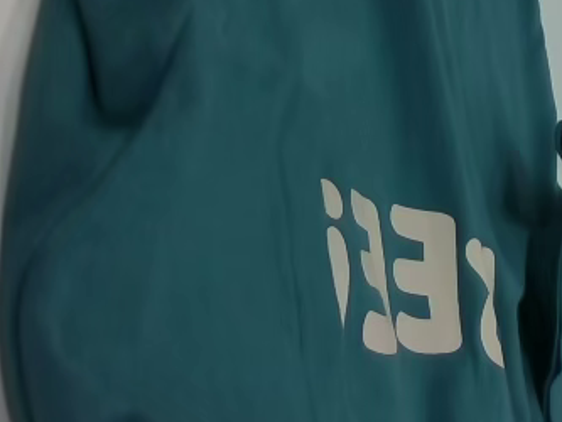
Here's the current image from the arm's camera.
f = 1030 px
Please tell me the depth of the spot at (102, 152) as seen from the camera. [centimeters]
20.6 centimeters.
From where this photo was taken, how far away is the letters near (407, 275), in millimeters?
368 millimeters.
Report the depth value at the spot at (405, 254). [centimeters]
37.1 centimeters.
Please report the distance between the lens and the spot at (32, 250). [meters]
0.195 meters.
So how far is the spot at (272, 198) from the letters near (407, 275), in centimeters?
10.5 centimeters.
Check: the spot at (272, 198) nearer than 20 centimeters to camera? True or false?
False.
